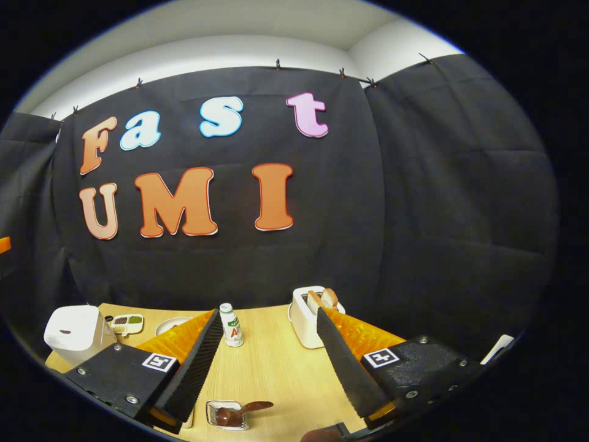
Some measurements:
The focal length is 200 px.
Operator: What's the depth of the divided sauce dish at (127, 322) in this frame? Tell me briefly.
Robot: 0.490 m, roughly.
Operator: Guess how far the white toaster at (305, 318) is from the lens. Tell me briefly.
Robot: 0.477 m from the camera.
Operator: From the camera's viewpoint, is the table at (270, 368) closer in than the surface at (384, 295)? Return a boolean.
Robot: true
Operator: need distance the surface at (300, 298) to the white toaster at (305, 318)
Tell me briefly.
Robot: About 0.095 m, straight-line.
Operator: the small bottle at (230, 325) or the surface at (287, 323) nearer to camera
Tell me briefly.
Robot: The nearer one is the small bottle at (230, 325).
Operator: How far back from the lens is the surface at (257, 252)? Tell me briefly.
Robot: Somewhere near 0.808 m.
